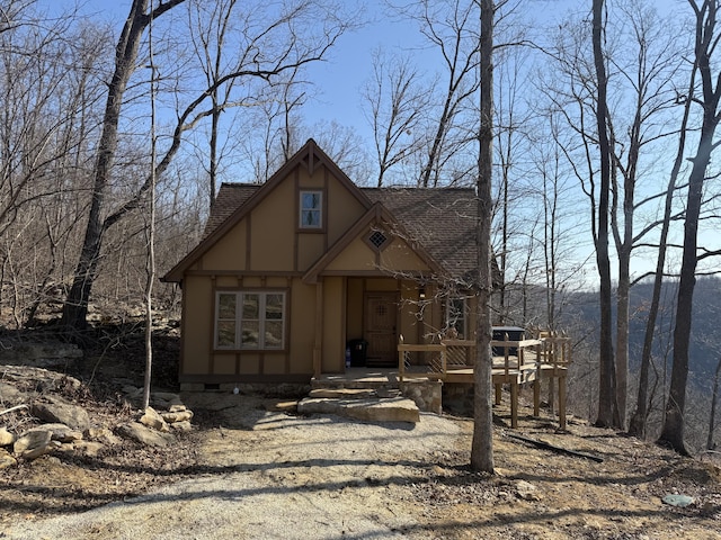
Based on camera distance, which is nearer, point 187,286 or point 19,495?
point 19,495

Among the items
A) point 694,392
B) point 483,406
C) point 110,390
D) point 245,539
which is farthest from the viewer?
point 694,392

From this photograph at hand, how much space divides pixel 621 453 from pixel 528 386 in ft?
41.6

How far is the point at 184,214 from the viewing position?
27.1m

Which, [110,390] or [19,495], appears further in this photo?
[110,390]

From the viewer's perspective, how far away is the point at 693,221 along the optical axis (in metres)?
13.7

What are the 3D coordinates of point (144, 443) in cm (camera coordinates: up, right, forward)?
(-267, -330, 769)

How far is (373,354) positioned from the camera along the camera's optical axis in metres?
13.8

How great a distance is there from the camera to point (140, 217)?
52.3ft

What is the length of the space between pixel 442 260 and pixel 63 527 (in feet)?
34.3

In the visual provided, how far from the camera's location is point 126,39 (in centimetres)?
1393

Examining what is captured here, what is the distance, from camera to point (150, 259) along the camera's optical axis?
29.9 ft

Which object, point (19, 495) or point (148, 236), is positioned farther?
point (148, 236)

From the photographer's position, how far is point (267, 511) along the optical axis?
5.74m

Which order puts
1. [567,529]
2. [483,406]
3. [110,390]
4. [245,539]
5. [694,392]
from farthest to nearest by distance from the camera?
1. [694,392]
2. [110,390]
3. [483,406]
4. [567,529]
5. [245,539]

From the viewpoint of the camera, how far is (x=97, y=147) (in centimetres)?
963

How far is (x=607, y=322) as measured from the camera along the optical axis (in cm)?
1484

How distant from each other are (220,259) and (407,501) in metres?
8.36

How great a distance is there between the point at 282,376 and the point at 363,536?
7684mm

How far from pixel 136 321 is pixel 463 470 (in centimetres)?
1189

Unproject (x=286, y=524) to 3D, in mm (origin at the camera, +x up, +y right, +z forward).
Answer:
(-2763, -799, 5438)

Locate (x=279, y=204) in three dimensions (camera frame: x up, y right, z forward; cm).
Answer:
(172, -211, 1314)

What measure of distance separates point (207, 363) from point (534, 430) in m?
8.21
